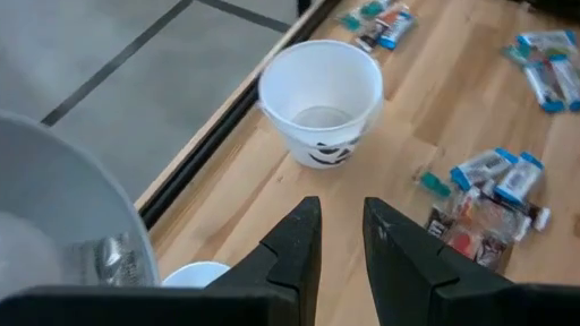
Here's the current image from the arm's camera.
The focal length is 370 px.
Which is the more distant of the point at (143, 138) and the point at (40, 274)?
=> It's the point at (143, 138).
How far back from the lens is the point at (138, 1), in m? No need to be exact.
=> It's about 2.27 m away.
What distance separates the point at (146, 220) from the camera, in m? No need to be exact.
=> I'd say 0.49 m.
Quick one: depth of the point at (162, 83), in m? No need to be exact.
=> The point at (162, 83) sits about 1.88 m away.
Which one is less deep in the scene, the point at (49, 206) or the point at (282, 236)?
=> Looks like the point at (282, 236).
